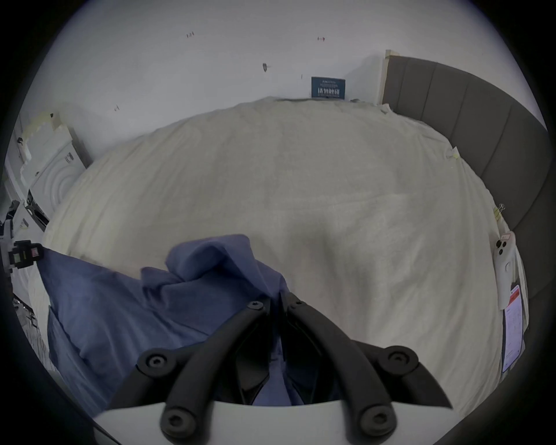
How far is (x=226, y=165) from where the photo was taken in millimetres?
261

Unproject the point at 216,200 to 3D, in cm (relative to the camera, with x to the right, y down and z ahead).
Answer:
(-8.5, -3.1, 21.3)

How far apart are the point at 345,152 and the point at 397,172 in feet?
0.316

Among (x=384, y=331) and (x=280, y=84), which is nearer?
(x=384, y=331)

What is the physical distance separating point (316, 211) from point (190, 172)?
232 millimetres

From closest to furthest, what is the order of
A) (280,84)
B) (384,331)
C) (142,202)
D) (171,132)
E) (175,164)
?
1. (384,331)
2. (142,202)
3. (175,164)
4. (171,132)
5. (280,84)

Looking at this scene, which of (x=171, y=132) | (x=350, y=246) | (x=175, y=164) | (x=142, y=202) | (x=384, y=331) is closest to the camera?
(x=384, y=331)

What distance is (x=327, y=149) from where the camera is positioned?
265 mm

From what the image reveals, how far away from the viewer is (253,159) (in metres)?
0.264

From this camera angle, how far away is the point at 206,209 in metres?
0.206

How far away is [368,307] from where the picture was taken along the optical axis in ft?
0.402

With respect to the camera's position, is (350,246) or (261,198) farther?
(261,198)

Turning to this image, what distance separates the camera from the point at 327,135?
0.301 meters

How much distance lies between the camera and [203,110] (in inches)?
27.55

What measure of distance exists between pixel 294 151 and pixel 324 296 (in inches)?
9.10

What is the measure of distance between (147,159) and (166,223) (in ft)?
1.068

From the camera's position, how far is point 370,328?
11.2 centimetres

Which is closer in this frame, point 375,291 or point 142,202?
point 375,291

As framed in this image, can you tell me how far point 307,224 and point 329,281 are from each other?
0.215ft

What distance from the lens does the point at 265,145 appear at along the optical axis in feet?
0.955

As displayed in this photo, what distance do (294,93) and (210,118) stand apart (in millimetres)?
455

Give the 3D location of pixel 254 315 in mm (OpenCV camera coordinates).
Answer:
(-12, 47, 76)

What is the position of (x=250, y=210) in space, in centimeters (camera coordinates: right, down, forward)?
(-3.4, -1.5, 19.7)
